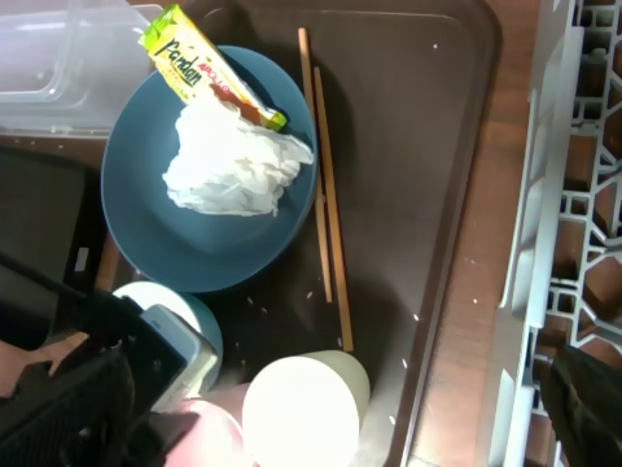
Where along the depth axis is the chopsticks near (332,206), counting from the camera in mm? Answer in JSON.
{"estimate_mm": 347}
Let me check the distance from point (106,169) to the crumpled napkin near (232,164). I need it in mm. Answer in JSON.
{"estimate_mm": 113}
Is it more than 200 mm from the camera to the snack wrapper near (201,71)? Answer in JSON.
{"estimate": true}
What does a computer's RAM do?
It temporarily holds the data and programs the computer is currently using.
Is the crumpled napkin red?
No, it's white.
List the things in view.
A blue plate, a crumpled white napkin, a yellow and green snack wrapper, chopsticks, cups, a brown tray, a clear plastic container and a white rack.
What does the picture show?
A robot's or hand-held gripper's camera looks down on a brown tray holding a blue plate with a crumpled napkin and a snack wrapper, a pair of chopsticks and some cups, beside a white plastic rack.
